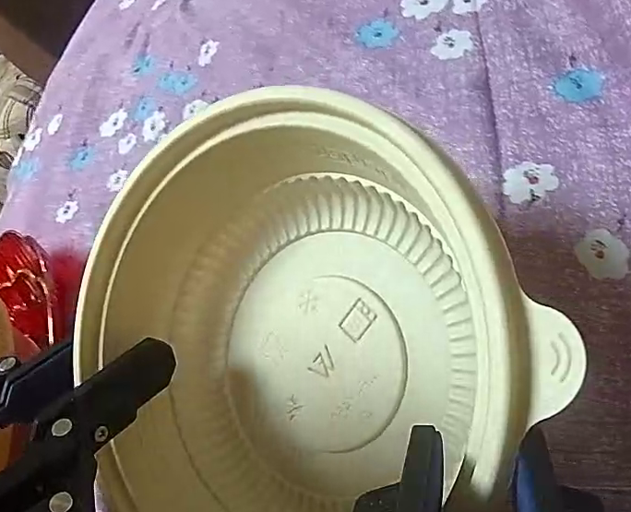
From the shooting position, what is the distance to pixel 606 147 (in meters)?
0.182

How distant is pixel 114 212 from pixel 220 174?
38mm

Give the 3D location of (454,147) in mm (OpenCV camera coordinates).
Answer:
(54, -44, 218)

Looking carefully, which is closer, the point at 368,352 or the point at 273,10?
the point at 368,352

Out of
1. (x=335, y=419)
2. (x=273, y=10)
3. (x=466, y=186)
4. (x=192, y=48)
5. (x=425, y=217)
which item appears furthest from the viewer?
(x=192, y=48)

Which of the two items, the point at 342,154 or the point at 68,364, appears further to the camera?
the point at 68,364

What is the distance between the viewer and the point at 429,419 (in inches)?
5.86

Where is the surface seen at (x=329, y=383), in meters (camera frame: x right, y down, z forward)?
(0.004, 0.039, 0.173)

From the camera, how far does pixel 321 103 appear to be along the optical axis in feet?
0.473

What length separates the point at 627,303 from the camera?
16.0 cm

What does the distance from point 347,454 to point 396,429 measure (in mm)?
20

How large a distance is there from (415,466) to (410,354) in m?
0.058

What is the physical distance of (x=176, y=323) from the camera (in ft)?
0.641

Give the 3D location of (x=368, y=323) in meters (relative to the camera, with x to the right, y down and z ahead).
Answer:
(0.016, 0.020, 0.167)

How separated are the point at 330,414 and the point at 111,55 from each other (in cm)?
38.6

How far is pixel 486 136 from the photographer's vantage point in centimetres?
21.2

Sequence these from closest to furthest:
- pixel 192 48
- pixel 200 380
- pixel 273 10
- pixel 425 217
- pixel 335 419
pixel 425 217 → pixel 335 419 → pixel 200 380 → pixel 273 10 → pixel 192 48

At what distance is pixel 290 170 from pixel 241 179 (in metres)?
0.017

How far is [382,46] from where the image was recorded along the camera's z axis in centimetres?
26.5

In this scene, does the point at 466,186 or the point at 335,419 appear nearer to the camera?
the point at 466,186

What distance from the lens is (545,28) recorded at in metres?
0.215

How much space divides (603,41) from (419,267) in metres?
0.123

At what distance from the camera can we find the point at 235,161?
17.3cm
